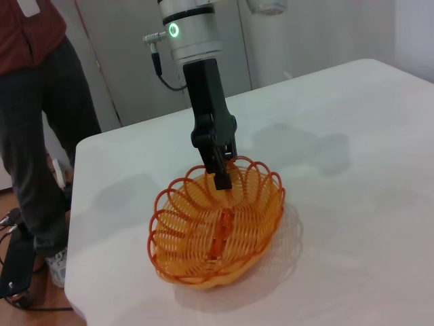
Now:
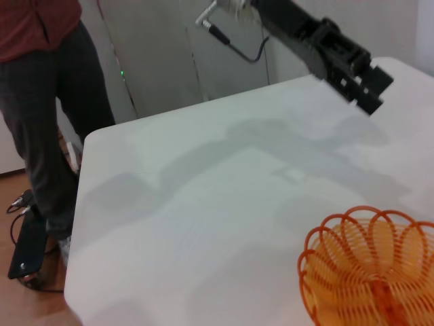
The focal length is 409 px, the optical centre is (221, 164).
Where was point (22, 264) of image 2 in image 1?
[10, 283]
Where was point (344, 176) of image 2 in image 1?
[332, 166]
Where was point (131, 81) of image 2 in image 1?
[117, 97]
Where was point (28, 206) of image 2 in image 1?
[15, 225]
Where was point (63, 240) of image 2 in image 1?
[51, 257]
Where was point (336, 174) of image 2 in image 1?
[325, 166]
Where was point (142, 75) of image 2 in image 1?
[128, 90]
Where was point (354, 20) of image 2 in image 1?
[334, 27]
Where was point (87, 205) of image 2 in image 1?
[80, 206]
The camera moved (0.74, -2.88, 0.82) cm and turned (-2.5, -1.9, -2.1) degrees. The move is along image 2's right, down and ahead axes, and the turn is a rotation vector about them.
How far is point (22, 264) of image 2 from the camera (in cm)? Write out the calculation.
In image 1: (10, 283)
Lens distortion: small
With the camera's turn undone = (10, 283) rotated by (2.5, 1.9, 2.1) degrees = (25, 255)
Disparity in y = 255 − 264 = -9 px, too small to triangulate
Estimated depth ≈ 134.0 cm
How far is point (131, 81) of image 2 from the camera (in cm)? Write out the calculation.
In image 1: (117, 97)
Lens distortion: small
With the camera's turn undone = (117, 97) rotated by (2.5, 1.9, 2.1) degrees = (133, 76)
Disparity in y = 76 − 81 = -5 px, too small to triangulate
Estimated depth ≈ 181.0 cm
